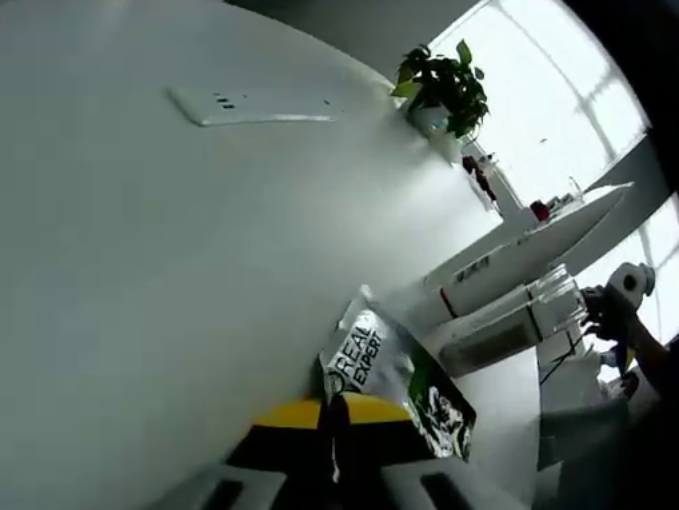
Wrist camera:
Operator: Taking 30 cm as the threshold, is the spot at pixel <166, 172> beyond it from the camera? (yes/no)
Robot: no
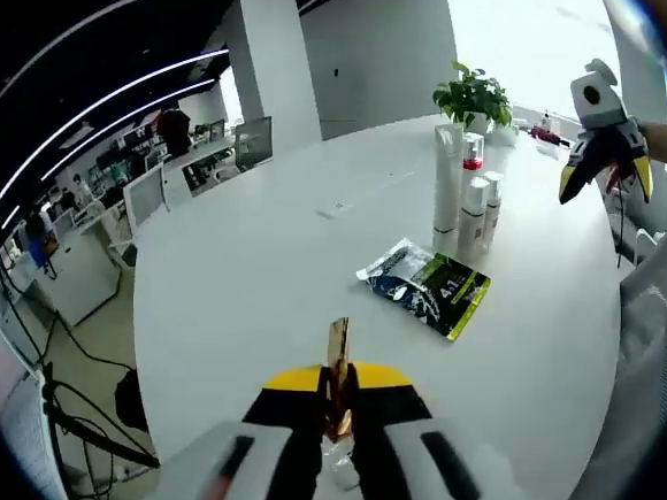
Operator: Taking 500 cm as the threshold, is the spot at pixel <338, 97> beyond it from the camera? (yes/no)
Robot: no
